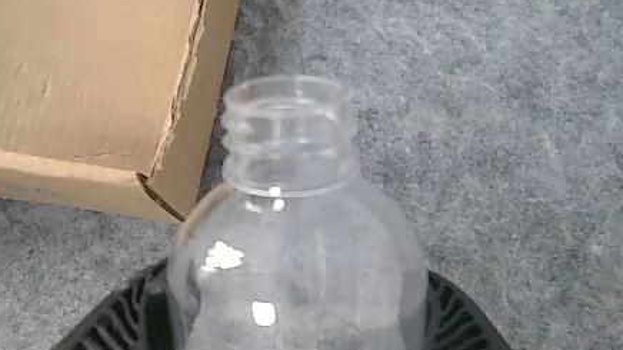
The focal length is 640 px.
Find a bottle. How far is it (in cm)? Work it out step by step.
Location: (297, 266)
Opposite edges: (170, 297), (423, 297)
Span in the image = 423 - 170 = 253 px
True span ≈ 4.5 cm
Depth = focal length × true span / span in the image = 640 × 4.5 / 253 = 11.4 cm
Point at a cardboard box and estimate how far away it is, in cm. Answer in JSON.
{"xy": [17, 55], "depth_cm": 24.2}
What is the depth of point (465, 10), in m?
0.23
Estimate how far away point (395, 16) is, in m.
0.23
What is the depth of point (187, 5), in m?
0.24
